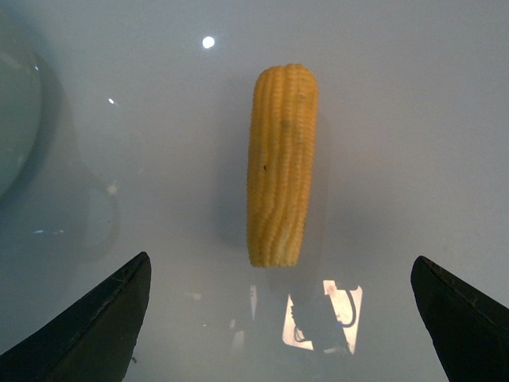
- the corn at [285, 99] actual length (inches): 5.4
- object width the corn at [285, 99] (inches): 1.7
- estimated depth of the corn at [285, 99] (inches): 8.4
